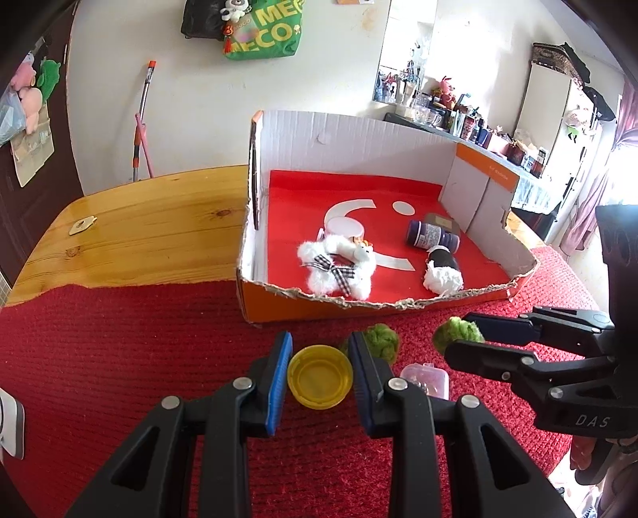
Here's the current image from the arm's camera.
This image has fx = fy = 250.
> What's the distance to point <145, 383> from the camera position?
The image puts point <145, 383> at a depth of 118 millimetres.
> Point <237, 269> is how far from the camera?
The image puts point <237, 269> at a depth of 132 millimetres.
> What's the camera's distance to point <462, 191>?
The distance from the camera to point <462, 191> is 291 millimetres.
> Check whether the distance from the camera to point <516, 309> exceeds 400 millimetres. Return a boolean.
False
> Would you say point <222, 339> sits under 110 millimetres away from the camera? Return a boolean.
False
> What's the camera's distance to point <138, 116>?
The range from the camera to point <138, 116> is 760 millimetres.
> I want to know how far point <145, 383> is from point <516, 309>.
Point <145, 383> and point <516, 309> are 340 millimetres apart.
